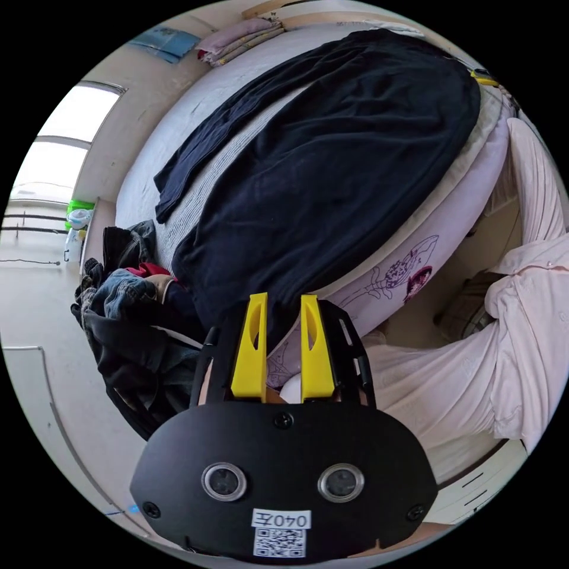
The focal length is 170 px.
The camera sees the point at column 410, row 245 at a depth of 7 inches.
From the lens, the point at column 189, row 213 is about 13 inches away.
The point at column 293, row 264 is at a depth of 8 inches.
